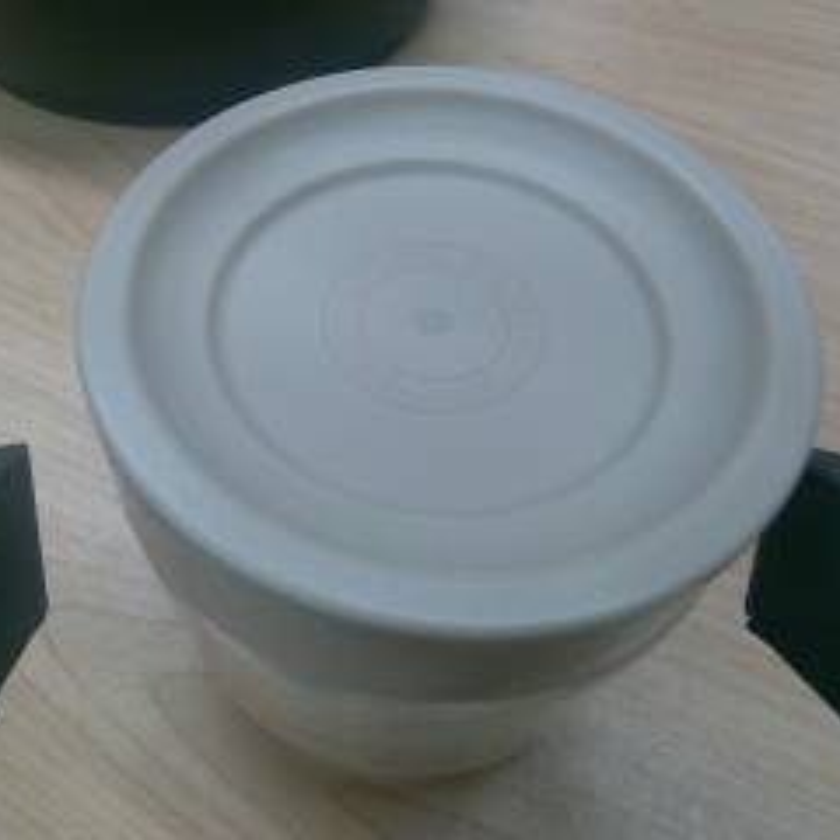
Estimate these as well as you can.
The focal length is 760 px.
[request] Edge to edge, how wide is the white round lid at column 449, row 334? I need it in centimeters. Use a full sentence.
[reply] The span of the white round lid at column 449, row 334 from edge to edge is 7.5 cm.
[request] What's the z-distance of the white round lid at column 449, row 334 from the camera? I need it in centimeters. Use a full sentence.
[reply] The camera sees the white round lid at column 449, row 334 at a depth of 8.7 cm.
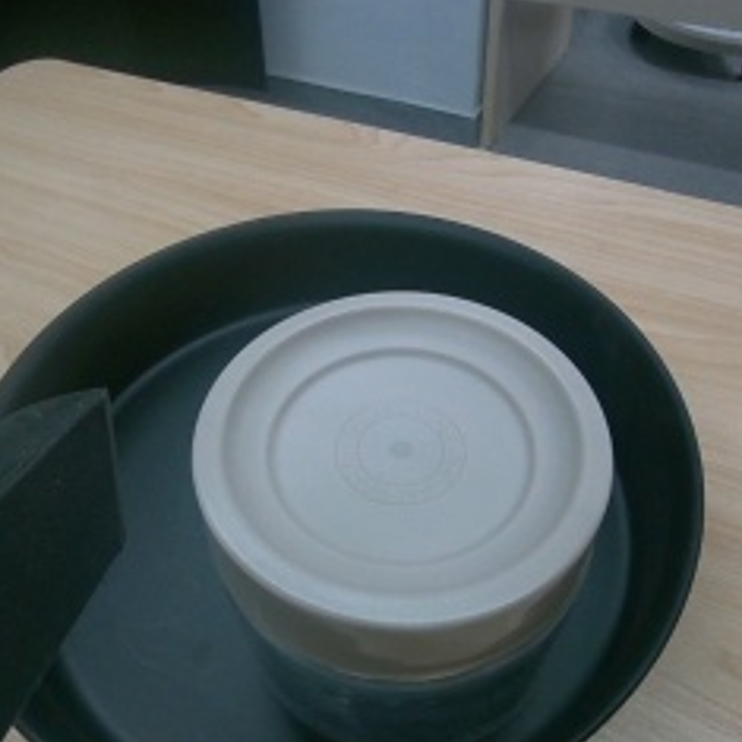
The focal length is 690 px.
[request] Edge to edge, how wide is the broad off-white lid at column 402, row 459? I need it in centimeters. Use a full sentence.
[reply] The span of the broad off-white lid at column 402, row 459 from edge to edge is 7.3 cm.
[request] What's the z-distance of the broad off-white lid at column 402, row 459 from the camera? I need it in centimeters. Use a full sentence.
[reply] The camera sees the broad off-white lid at column 402, row 459 at a depth of 13.3 cm.
